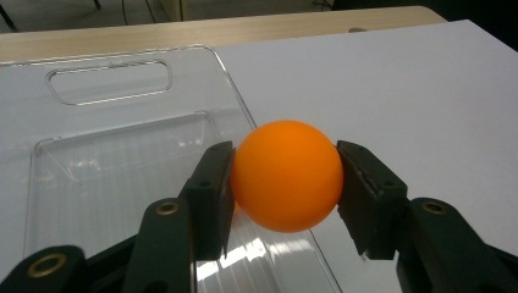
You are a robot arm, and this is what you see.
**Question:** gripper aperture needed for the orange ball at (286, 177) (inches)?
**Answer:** 1.4

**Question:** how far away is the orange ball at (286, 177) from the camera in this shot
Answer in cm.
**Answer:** 7.1

